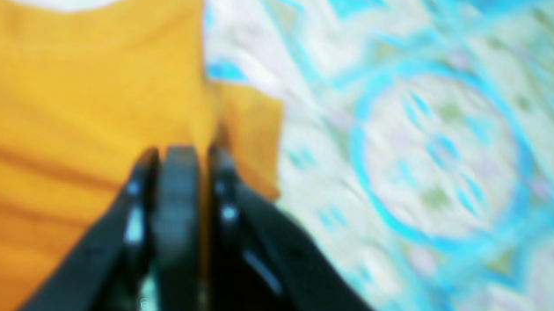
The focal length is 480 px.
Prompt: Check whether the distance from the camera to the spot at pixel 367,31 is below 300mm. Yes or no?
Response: Yes

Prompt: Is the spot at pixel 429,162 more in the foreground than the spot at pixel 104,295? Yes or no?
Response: No

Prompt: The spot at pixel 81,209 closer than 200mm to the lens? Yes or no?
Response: Yes

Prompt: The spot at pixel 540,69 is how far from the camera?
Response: 272mm

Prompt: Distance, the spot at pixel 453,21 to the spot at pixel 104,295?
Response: 240mm

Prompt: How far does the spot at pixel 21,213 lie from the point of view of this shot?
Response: 143mm

